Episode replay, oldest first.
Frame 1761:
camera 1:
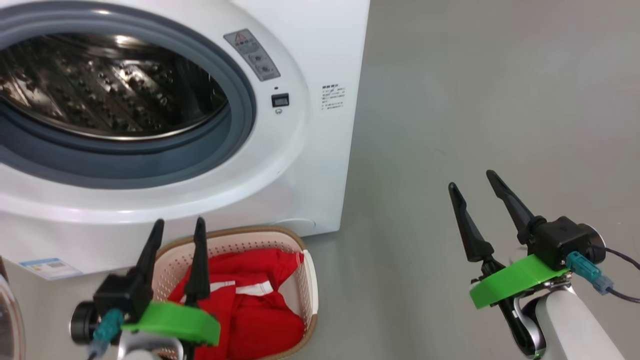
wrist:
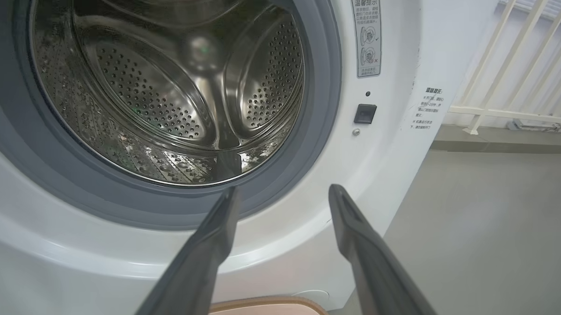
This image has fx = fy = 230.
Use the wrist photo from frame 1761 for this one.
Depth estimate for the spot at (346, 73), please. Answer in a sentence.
Its depth is about 24.4 cm.

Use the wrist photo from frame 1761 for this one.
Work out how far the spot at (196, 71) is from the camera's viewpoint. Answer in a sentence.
I'd say 55.7 cm.

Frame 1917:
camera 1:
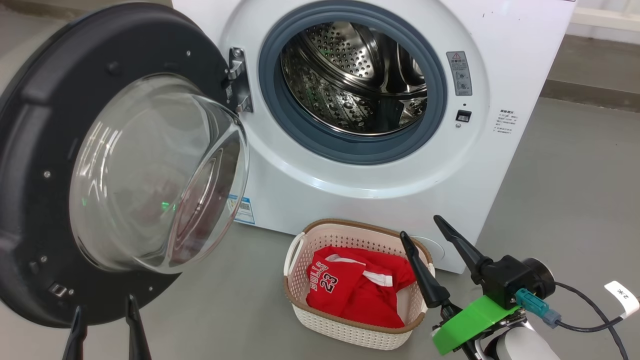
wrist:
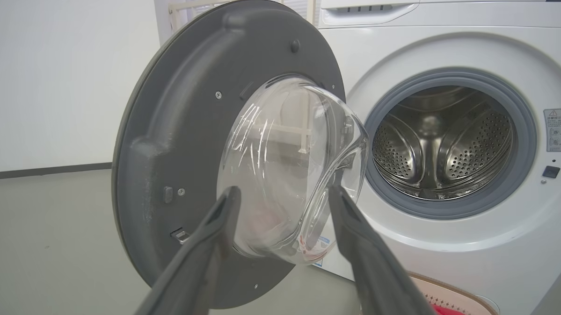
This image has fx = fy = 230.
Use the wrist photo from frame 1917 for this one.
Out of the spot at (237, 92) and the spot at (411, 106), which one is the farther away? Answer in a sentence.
The spot at (411, 106) lies farther out.

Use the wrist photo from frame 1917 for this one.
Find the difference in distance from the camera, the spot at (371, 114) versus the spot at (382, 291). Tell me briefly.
50.6 cm.

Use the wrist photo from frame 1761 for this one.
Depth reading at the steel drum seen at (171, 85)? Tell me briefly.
56.6 cm, roughly.

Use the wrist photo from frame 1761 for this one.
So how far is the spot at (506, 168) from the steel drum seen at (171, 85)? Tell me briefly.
Around 183.1 cm, point to point.

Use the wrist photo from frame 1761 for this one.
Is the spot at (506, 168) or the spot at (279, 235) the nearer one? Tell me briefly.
The spot at (279, 235), it seems.

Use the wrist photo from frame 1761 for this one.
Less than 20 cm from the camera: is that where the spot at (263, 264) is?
no

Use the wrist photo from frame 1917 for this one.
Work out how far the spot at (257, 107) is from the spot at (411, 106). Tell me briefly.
Somewhere around 74.5 cm.

